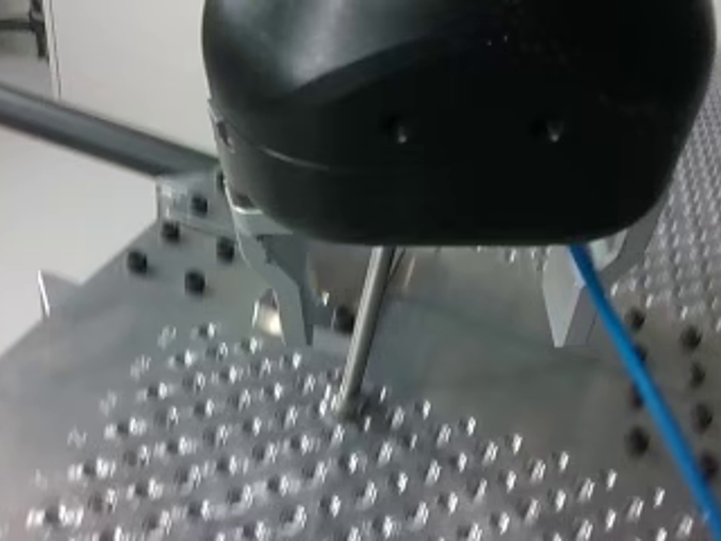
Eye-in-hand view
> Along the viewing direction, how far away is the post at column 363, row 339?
about 26.5 cm
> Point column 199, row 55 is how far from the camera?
about 164.9 cm
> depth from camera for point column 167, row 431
about 26.2 cm
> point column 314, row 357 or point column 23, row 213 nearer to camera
point column 314, row 357
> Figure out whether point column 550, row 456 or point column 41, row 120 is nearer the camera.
point column 550, row 456
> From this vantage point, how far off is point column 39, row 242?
about 142.0 cm
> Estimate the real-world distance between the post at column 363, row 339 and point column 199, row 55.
about 153.3 cm
